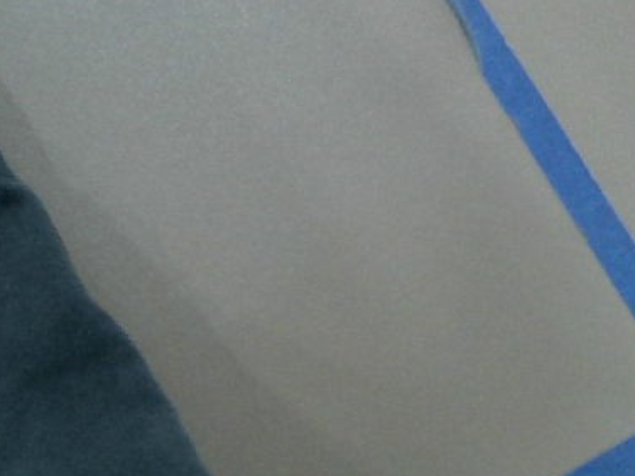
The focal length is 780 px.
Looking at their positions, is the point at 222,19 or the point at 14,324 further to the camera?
the point at 222,19

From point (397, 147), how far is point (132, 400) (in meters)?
0.09

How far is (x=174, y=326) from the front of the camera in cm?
19.4

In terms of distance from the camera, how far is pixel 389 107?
0.20 m

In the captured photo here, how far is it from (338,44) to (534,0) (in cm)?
5.2

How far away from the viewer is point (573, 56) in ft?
0.68

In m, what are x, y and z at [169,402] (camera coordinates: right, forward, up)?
(-0.035, 0.181, -0.039)

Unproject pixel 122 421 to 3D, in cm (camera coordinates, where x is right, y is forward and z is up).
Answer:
(-4.6, 17.9, -4.3)

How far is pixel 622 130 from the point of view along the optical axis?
0.20 meters

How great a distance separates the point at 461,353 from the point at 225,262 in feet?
0.21

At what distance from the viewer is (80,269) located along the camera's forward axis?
19.6 cm

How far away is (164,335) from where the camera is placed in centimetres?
19.4

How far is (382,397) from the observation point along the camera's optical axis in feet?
0.63

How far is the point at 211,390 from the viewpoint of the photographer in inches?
7.54

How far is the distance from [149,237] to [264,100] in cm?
4.6

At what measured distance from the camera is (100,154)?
20.1 cm

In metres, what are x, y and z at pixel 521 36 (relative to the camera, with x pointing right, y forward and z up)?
(0.052, 0.209, 0.052)

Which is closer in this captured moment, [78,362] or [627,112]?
[78,362]

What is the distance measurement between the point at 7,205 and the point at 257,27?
0.08 m

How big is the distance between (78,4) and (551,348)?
0.495 feet
